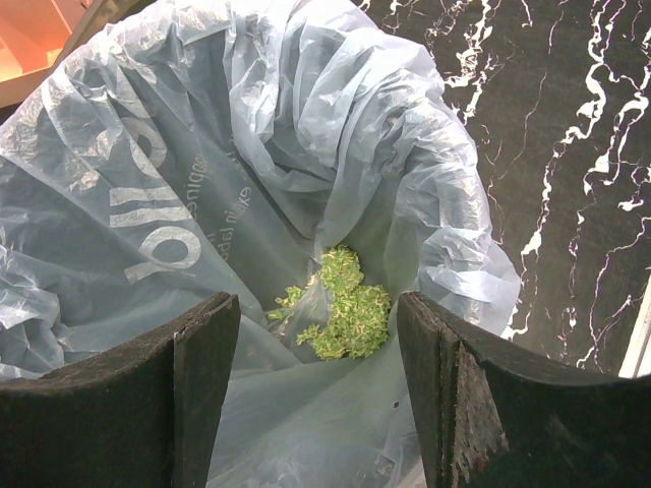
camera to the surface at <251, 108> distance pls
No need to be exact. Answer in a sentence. From where the picture was taken, the surface at <251, 108> is about 198 millimeters away.
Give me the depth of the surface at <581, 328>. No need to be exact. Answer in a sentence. From the lens, the surface at <581, 328> is about 387 millimeters away.
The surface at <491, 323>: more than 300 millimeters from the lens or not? No.
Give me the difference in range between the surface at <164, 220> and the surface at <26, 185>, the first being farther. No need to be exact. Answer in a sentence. From the viewpoint, the surface at <164, 220> is farther than the surface at <26, 185> by approximately 54 millimeters.
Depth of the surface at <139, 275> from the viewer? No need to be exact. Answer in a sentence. The surface at <139, 275> has a depth from the camera of 276 millimeters.
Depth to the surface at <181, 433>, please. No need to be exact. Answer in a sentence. From the viewpoint of this photo, the surface at <181, 433> is 104 millimeters away.
